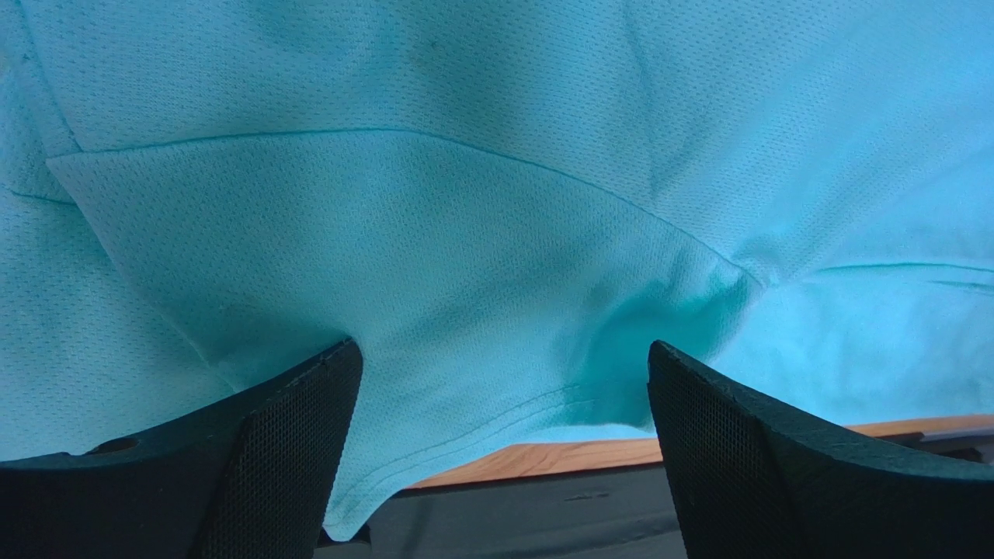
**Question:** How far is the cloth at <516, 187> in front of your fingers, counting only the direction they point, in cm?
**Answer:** 2.7 centimeters

